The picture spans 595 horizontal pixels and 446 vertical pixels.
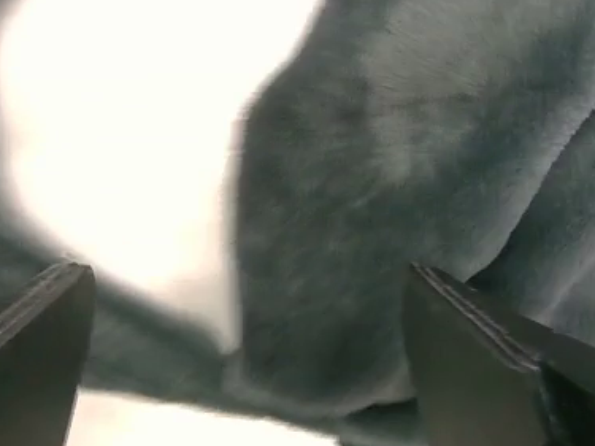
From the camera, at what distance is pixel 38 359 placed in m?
0.110

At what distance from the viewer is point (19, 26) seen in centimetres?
18.2

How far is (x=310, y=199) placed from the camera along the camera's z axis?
0.615 ft

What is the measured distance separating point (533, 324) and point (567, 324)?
88 mm

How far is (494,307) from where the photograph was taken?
11.4 cm

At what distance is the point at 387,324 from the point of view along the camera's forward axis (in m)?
0.189

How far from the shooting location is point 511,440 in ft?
0.297

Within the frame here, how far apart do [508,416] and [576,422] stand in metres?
0.019

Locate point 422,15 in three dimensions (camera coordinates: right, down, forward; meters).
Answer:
(0.035, -0.059, 0.177)

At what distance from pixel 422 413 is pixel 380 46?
101 mm

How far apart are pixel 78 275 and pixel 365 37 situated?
0.342 feet

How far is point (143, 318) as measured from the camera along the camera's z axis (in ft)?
0.667

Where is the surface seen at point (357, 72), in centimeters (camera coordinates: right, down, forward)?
(1.7, -4.4, 18.1)

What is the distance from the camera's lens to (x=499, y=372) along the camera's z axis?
0.307ft

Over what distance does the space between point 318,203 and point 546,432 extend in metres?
0.114

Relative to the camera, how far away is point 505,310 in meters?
0.113

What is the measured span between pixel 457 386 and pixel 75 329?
0.079 m

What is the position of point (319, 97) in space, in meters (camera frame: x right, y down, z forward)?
(0.006, -0.037, 0.183)
